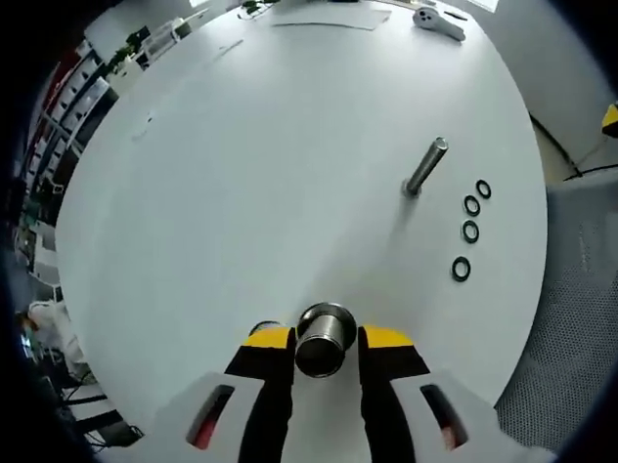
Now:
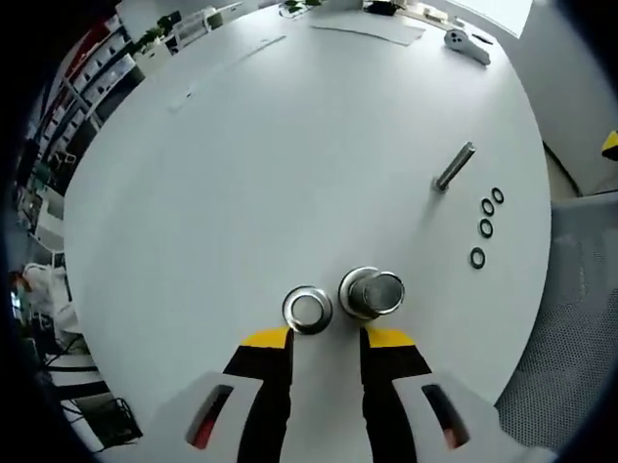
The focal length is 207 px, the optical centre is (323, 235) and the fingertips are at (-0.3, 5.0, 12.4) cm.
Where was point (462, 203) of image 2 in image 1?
[442, 202]
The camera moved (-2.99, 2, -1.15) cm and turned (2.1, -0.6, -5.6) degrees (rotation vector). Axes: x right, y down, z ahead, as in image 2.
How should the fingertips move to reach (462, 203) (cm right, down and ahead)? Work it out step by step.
Match in image 1: (442, 202)
Lens distortion: too large to triangulate
Estimated depth ≈ 16.2 cm
Right of the camera ≈ 13.1 cm
Down from the camera ≈ -3.0 cm
From the fingertips = (right, down, depth) - fingertips = (13.1, -3.0, 16.2) - (-0.3, 5.0, 12.4) = (13.4, -8.0, 3.8) cm
Between the fingers? no
